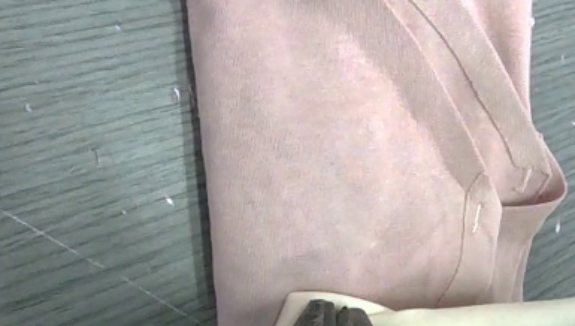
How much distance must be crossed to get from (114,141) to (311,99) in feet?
0.14

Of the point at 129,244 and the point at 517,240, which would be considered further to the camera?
the point at 517,240

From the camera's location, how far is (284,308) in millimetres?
144

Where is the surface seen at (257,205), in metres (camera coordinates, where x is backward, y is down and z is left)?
(-0.143, 0.010, 0.006)

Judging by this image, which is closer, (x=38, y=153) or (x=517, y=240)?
(x=38, y=153)

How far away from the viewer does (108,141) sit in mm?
133

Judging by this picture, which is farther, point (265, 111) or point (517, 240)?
point (517, 240)

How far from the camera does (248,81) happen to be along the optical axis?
0.14 m

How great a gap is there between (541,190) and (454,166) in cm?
3.0

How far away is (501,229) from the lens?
0.17m

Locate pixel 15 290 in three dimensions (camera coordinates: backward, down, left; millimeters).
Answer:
(-125, 25, 51)

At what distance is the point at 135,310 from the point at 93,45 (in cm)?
5.4

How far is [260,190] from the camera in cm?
14.3

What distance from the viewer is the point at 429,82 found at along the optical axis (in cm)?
15.9

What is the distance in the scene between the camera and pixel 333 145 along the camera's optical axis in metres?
0.15

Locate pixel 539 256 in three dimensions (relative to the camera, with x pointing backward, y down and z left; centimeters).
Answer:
(-19.5, 2.9, -7.9)

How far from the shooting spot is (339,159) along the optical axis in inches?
5.92

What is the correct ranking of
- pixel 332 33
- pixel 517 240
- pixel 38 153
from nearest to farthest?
pixel 38 153
pixel 332 33
pixel 517 240

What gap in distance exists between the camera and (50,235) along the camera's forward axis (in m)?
0.13

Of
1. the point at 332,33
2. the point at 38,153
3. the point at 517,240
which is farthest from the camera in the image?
the point at 517,240

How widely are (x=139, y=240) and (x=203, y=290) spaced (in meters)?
0.02
